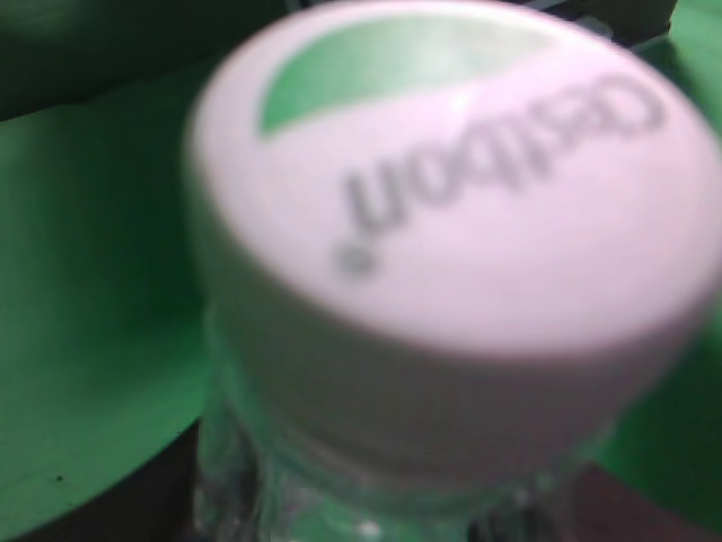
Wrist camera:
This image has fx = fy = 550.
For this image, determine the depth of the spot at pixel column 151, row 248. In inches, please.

Roughly 18.8 in from the viewpoint.

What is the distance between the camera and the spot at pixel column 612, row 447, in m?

It's 0.356 m away.

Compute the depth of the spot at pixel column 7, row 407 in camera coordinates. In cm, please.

About 40.3 cm from the camera.

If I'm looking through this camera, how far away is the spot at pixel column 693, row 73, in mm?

That's 547 mm.

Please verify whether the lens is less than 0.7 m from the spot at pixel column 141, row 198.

Yes.

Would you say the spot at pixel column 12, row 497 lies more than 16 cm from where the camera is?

Yes.

